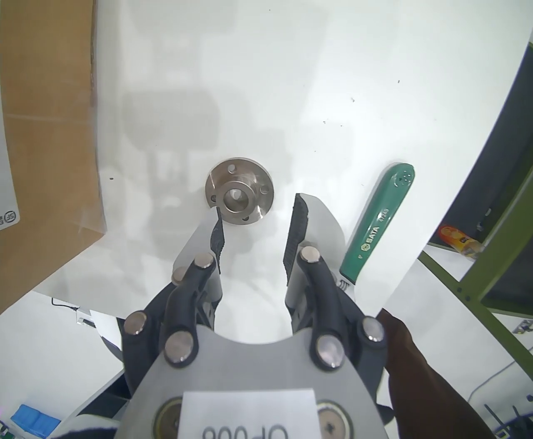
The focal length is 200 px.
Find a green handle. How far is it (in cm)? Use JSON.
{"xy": [393, 188], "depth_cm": 14.7}
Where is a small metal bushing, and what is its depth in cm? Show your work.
Location: (239, 186)
Edge pixels: (214, 166), (265, 214)
Apparent size = √((265 − 214)² + (214 − 166)²) = 70 px
Actual size ≈ 5.4 cm
Depth = focal length × actual size ÷ apparent size = 200 × 5.4 ÷ 70 = 15.4 cm
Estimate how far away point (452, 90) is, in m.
0.125
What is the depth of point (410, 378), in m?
0.496
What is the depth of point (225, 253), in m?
0.196
